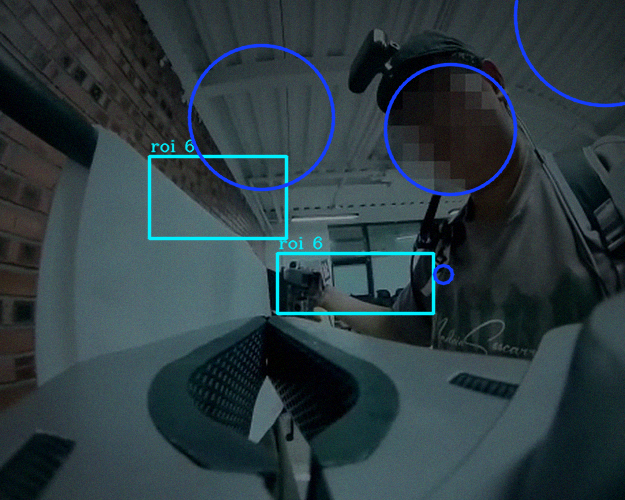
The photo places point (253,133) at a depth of 184.9 centimeters.
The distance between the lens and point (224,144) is 152.9 centimeters.
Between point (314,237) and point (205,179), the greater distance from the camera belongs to point (314,237).
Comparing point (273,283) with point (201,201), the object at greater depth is point (201,201).
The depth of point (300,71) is 109.2 centimeters.
